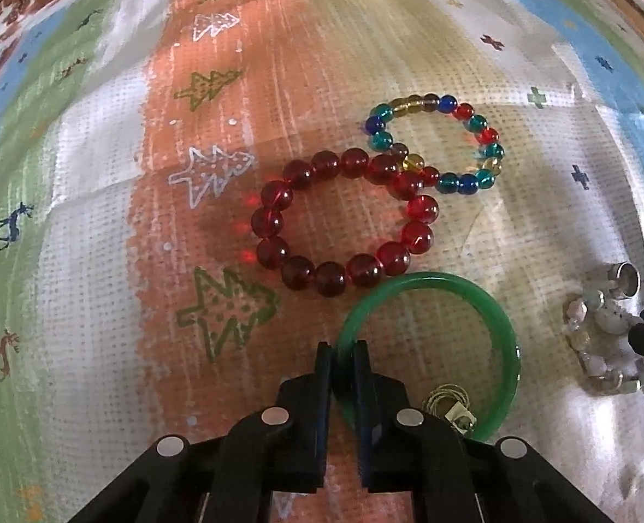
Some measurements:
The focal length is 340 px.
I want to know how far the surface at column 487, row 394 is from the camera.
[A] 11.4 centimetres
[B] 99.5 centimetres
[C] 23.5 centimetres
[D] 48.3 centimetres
A
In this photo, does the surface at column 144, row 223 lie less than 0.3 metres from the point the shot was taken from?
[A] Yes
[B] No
A
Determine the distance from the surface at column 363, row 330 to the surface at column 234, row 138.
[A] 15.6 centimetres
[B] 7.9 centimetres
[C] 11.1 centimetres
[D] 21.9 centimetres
C
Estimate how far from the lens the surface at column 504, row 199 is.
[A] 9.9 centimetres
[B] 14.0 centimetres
B
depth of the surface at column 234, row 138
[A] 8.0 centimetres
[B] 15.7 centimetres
B
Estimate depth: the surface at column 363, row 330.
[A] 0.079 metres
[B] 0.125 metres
B
